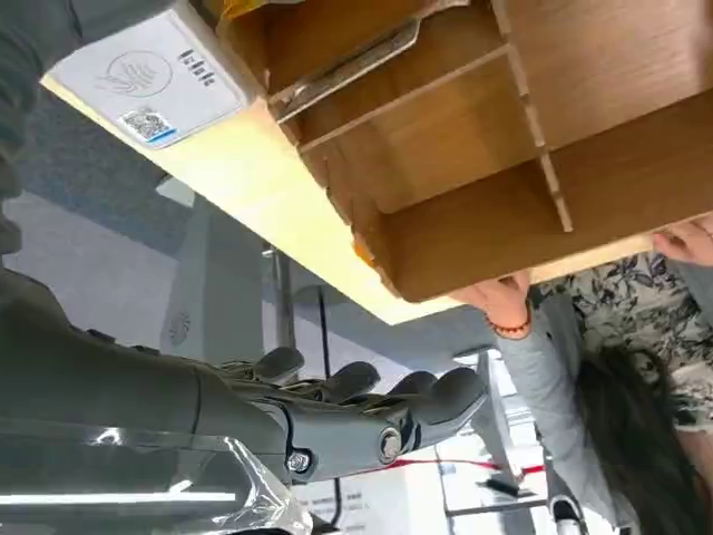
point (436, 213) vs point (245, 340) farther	Point (245, 340).
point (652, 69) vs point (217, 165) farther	Point (217, 165).
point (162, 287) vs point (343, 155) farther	Point (162, 287).
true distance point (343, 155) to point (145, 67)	11.2 cm.
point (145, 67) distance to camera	24.2 cm.
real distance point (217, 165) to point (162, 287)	186.3 cm.
